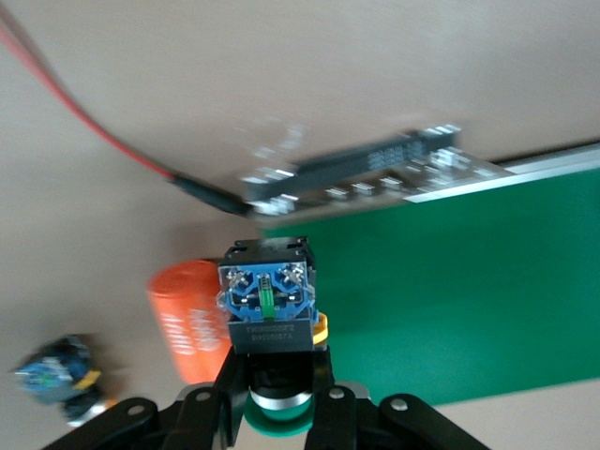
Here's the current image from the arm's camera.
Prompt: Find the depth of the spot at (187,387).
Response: 136 millimetres

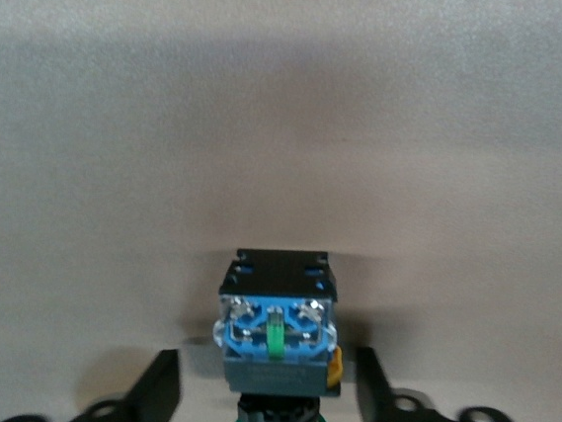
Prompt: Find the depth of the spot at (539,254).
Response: 126 millimetres

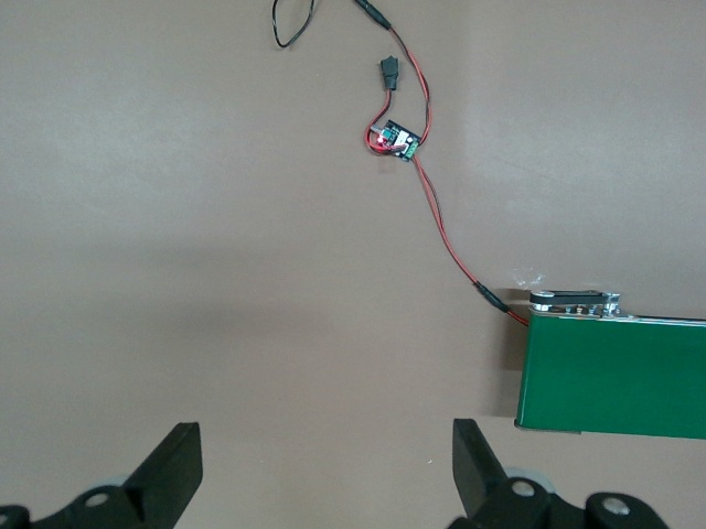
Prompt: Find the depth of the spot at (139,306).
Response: 602 millimetres

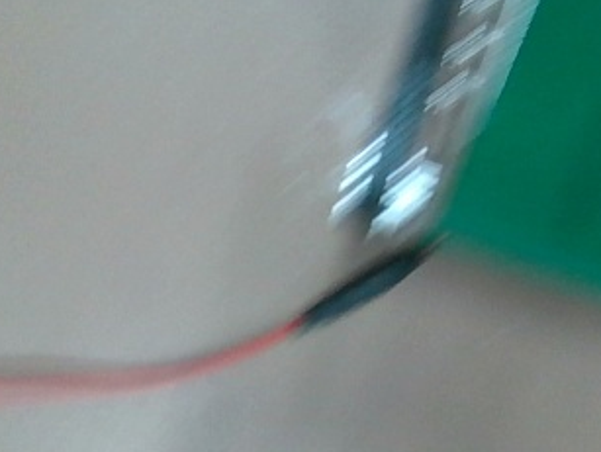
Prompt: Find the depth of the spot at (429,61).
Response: 232 millimetres

